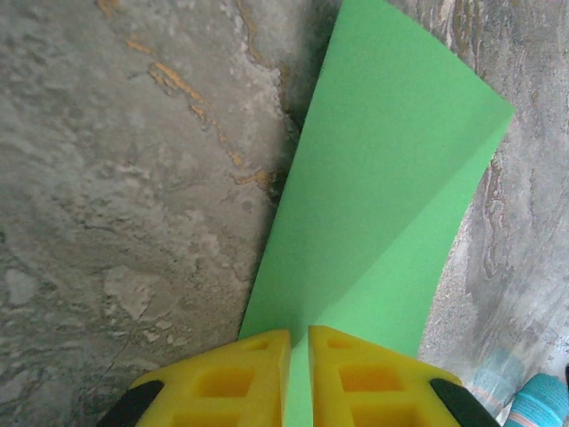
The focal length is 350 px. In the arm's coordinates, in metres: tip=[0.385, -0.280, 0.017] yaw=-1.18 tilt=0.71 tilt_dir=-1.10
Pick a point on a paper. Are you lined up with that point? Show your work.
Paper: pixel (382, 196)
Spot straight below the gripper: (292, 344)
Error right in the image ≈ 0.032 m
Error up in the image ≈ 0.036 m
Image right, in the arm's axes = (cos(yaw), sin(yaw)) = (cos(-1.18), sin(-1.18)) = (0.381, -0.925)
Image up, in the arm's axes = (-sin(yaw), cos(yaw)) = (0.925, 0.381)
Move = error right * image right + error up * image up = 0.032 * (0.381, -0.925) + 0.036 * (0.925, 0.381) = (0.045, -0.016) m
Target = tip + move = (0.385, -0.280) + (0.045, -0.016) = (0.430, -0.296) m
Distance to move = sqrt(0.045^2 + (-0.016)^2) = 0.048 m
Lined up (within 0.02 m)? 0.048 >= 0.02, so no
